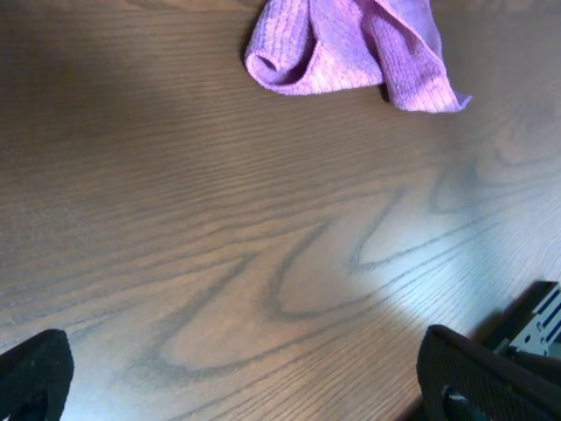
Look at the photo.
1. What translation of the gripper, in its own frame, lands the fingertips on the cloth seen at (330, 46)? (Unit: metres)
Right by 0.074m / up by 0.057m / forward by 0.261m.
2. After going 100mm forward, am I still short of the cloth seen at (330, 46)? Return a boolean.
True
